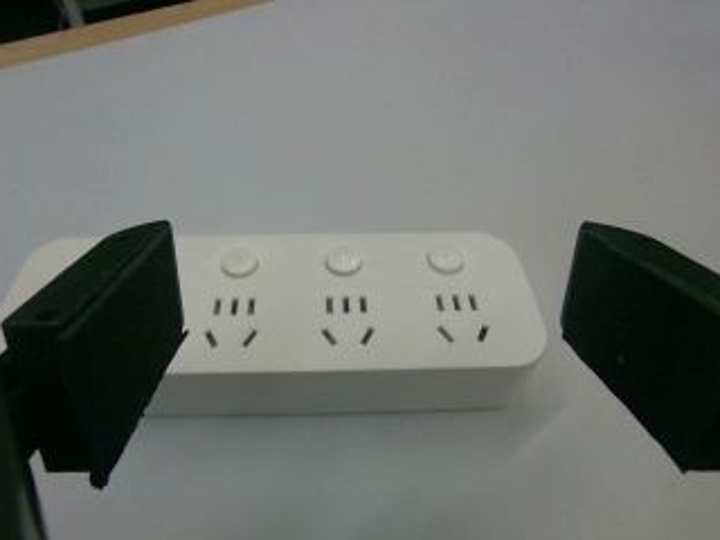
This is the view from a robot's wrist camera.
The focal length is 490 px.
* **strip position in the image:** (x=311, y=322)
